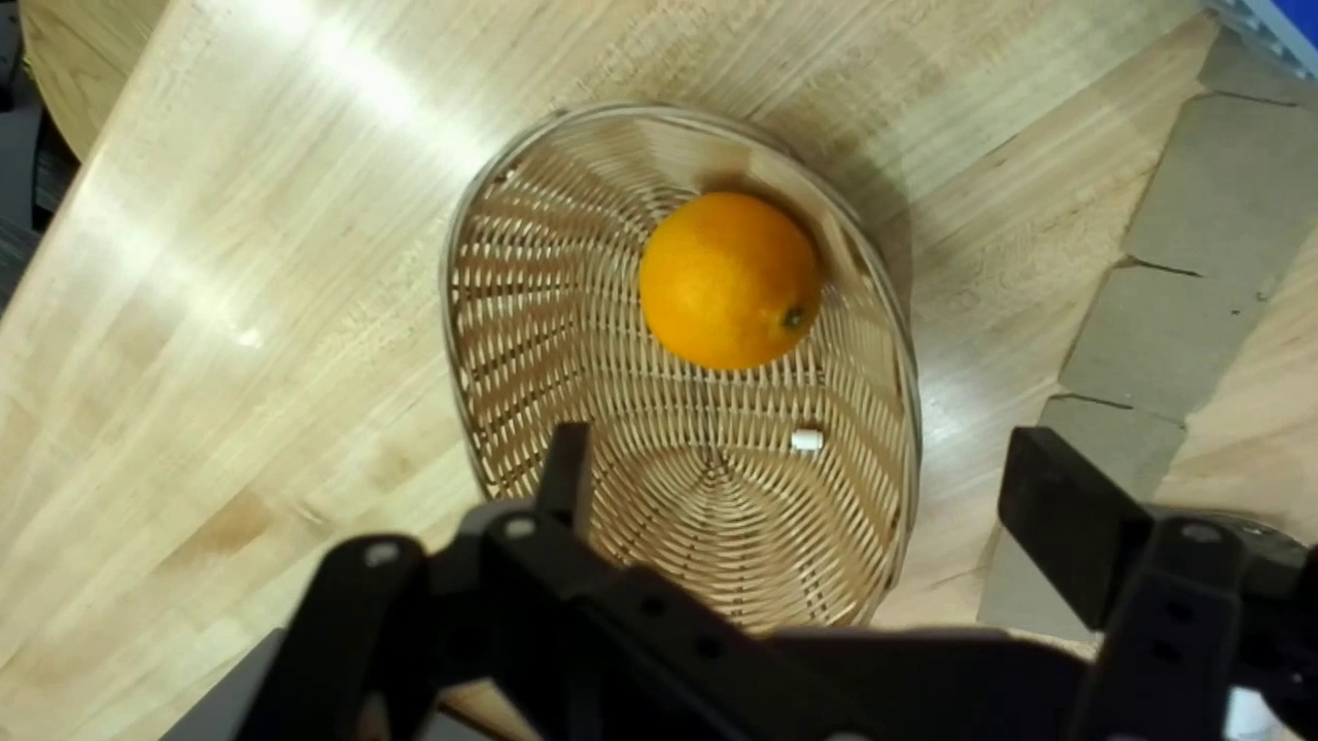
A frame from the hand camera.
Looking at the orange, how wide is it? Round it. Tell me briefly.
6 cm or so.
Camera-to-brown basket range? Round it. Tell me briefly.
About 32 cm from the camera.
